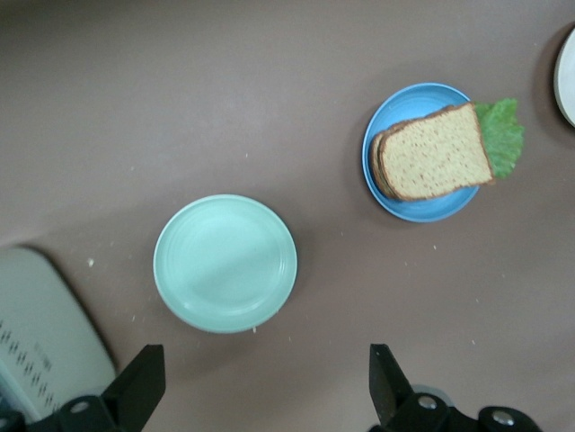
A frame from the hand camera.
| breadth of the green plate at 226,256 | 19.8 centimeters |
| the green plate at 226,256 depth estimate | 50.1 centimeters |
